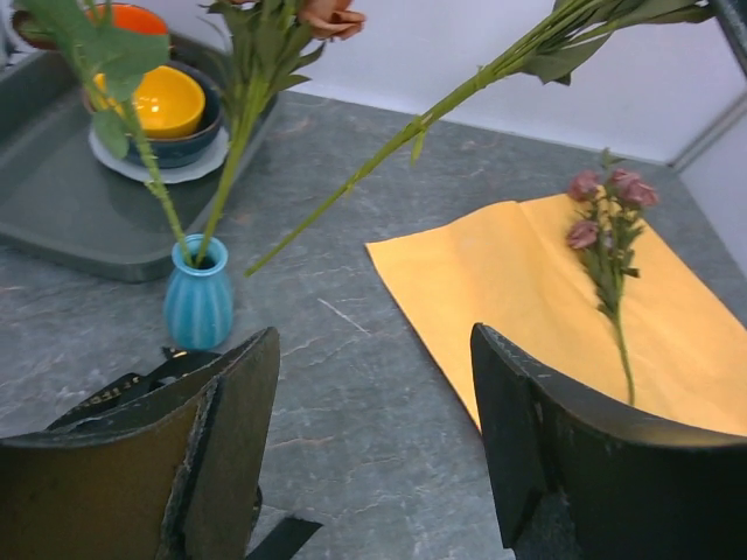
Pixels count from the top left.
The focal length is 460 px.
> Should a person facing the camera turn right to look at the bowl at x=175, y=152?
Yes.
> Which border of the frame, right or left, lies furthest from the bowl at x=175, y=152?
Right.
> Suppose the image is cut down the middle and the two halves trade places. Would the vase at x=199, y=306 then sit in the right-hand half?
Yes.
